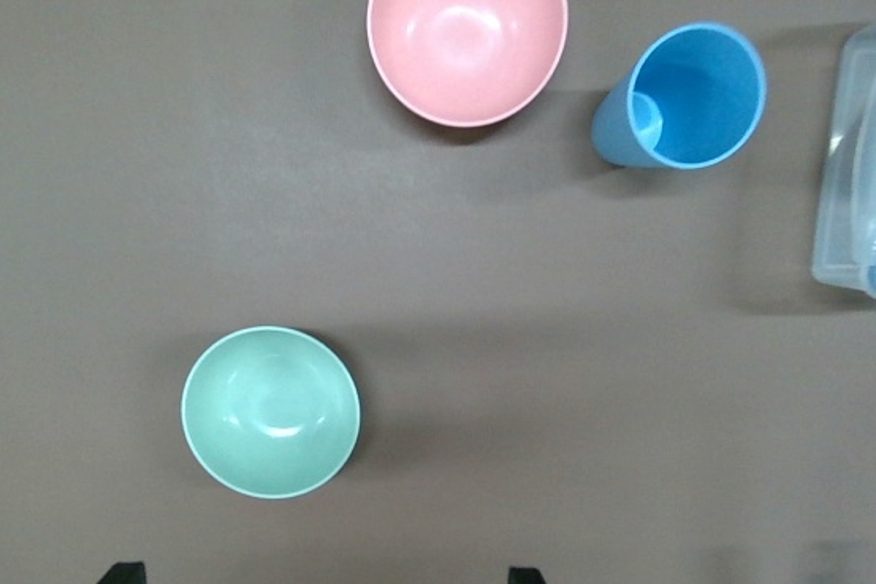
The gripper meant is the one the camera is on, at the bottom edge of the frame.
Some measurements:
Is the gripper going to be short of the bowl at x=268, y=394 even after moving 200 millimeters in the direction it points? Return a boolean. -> true
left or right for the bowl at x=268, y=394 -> left
